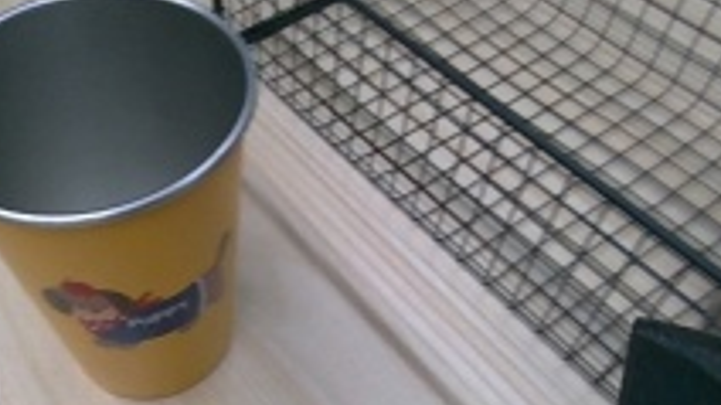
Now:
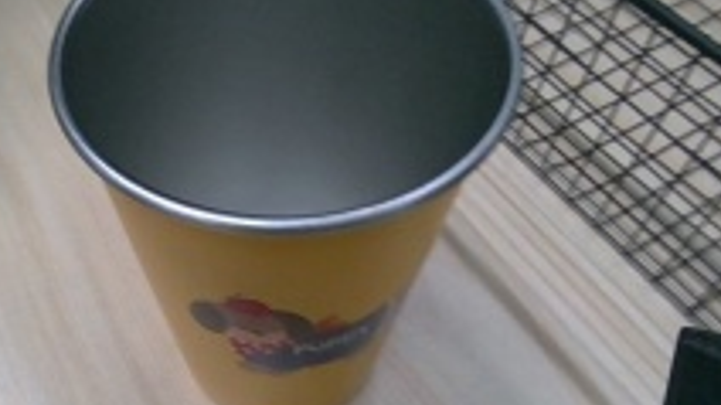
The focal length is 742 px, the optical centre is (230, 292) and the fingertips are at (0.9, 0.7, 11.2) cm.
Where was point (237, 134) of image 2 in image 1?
[72, 157]
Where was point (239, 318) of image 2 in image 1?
[77, 299]
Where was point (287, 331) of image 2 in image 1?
[116, 308]
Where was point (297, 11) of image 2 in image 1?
[115, 65]
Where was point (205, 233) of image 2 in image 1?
[39, 232]
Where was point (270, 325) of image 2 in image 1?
[101, 302]
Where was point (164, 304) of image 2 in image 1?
[35, 301]
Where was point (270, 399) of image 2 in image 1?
[131, 373]
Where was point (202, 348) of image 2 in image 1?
[69, 333]
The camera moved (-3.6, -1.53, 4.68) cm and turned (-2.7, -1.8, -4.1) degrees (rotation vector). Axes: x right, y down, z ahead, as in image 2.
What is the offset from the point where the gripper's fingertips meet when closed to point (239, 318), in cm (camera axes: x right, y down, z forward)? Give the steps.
In image 1: (77, 299)
Lens distortion: small
Without the rotation = (77, 299) rotated by (2.7, 1.8, 4.1) degrees = (102, 254)
Parallax in x = 102 - 239 = -137 px
Pixels from centre = 102 - 230 = -128 px
Depth = (focal length * move right - pixels from centre * move ahead) / parallax = (742 * (-3.6) - (-128) * 4.68) / (-137) = (-2671.2 - (-599.04)) / (-137) = -2072.16 / (-137) = 15.1 cm
Right of the camera = (x - centre x) * depth / focal length = (239 - 230) * 15.1 / 742 = 0.2 cm
Down from the camera = (y - centre y) * depth / focal length = (318 - 292) * 15.1 / 742 = 0.5 cm
From the fingertips = (right, down, depth) - fingertips = (0.2, 0.5, 15.1) - (0.9, 0.7, 11.2) = (-0.7, -0.2, 3.9) cm
Between the fingers? no
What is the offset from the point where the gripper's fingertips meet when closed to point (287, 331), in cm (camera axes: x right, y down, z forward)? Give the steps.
In image 1: (116, 308)
Lens distortion: small
Without the rotation = (116, 308) rotated by (2.7, 1.8, 4.1) degrees = (140, 266)
Parallax in x = 140 - 287 = -147 px
Pixels from centre = 140 - 230 = -90 px
Depth = (focal length * move right - pixels from centre * move ahead) / parallax = (742 * (-3.6) - (-90) * 4.68) / (-147) = (-2671.2 - (-421.2)) / (-147) = -2250 / (-147) = 15.3 cm
Right of the camera = (x - centre x) * depth / focal length = (287 - 230) * 15.3 / 742 = 1.2 cm
Down from the camera = (y - centre y) * depth / focal length = (331 - 292) * 15.3 / 742 = 0.8 cm
From the fingertips = (right, down, depth) - fingertips = (1.2, 0.8, 15.3) - (0.9, 0.7, 11.2) = (0.3, 0.1, 4.1) cm
Between the fingers? no
